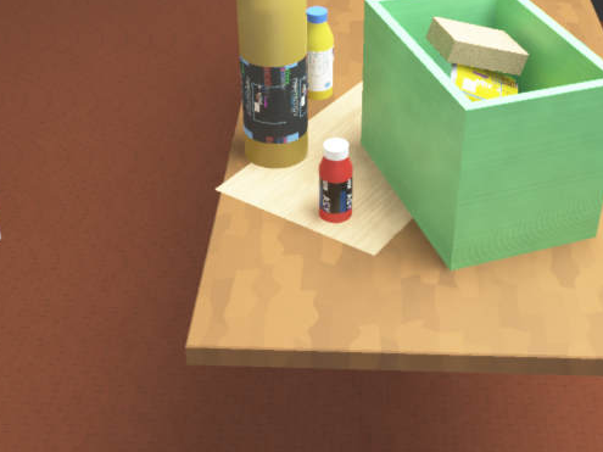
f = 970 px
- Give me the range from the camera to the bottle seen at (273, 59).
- Approximately 122.3 cm.
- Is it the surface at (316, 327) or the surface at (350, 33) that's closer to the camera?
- The surface at (316, 327) is nearer.
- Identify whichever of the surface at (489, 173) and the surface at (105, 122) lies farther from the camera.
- the surface at (105, 122)
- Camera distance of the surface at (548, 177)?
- Depth: 110.7 cm.
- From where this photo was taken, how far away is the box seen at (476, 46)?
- It's 118.1 cm away.
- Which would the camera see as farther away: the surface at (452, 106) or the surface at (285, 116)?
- That would be the surface at (285, 116).
